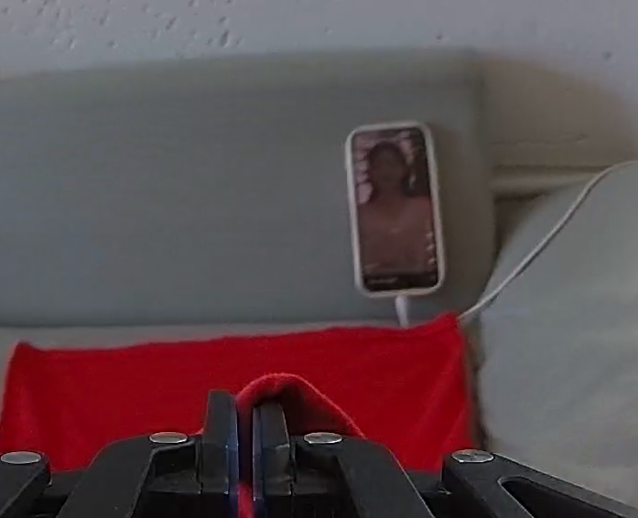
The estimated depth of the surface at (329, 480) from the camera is 99 millimeters.
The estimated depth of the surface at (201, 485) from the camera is 93 millimeters.
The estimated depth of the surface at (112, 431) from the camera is 511 millimeters.
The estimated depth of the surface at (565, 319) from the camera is 513 millimeters.
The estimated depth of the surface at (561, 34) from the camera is 725 millimeters.
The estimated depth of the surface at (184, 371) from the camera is 575 millimeters.
